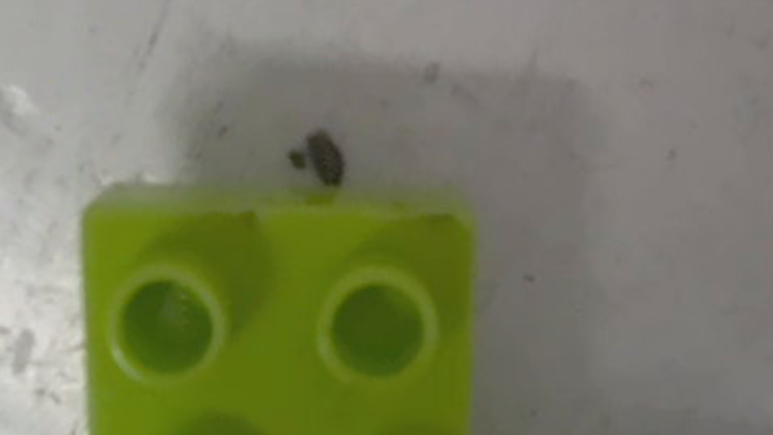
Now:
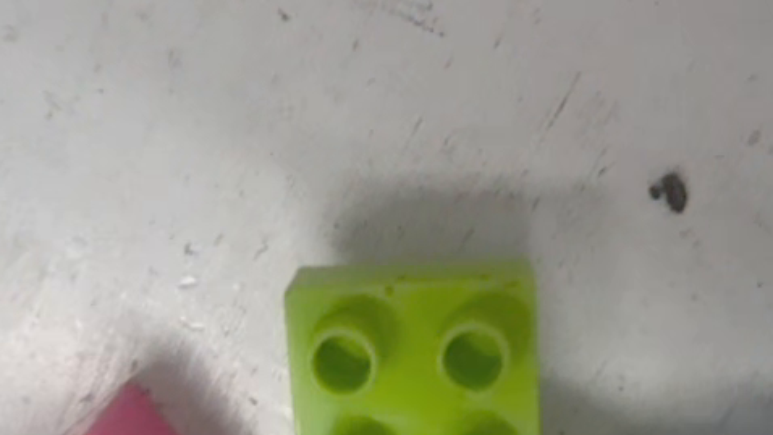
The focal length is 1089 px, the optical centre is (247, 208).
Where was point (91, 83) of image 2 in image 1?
out of view
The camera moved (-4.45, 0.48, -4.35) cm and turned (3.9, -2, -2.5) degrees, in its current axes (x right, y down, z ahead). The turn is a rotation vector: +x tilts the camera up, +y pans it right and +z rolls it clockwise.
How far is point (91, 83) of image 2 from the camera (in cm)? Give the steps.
In image 1: out of view, so can't triangulate
Estimated depth ~ 14.5 cm
